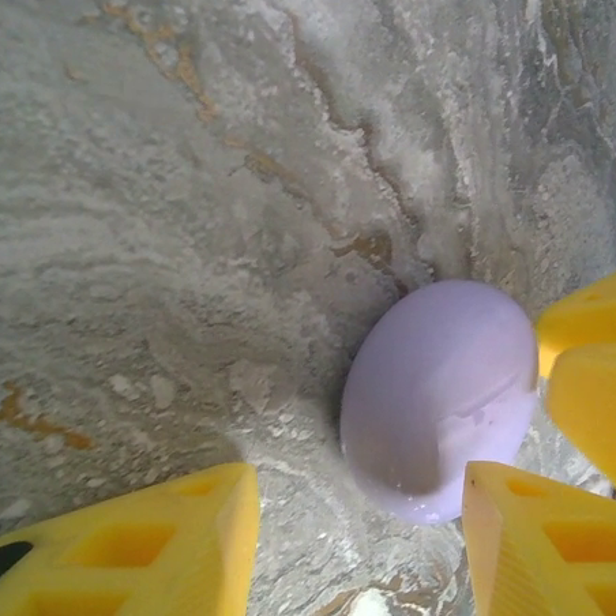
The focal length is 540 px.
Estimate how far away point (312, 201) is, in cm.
9.0
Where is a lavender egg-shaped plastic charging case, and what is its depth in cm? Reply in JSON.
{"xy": [440, 391], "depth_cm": 9.3}
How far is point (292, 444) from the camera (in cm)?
9.9
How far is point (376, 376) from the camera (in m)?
0.094
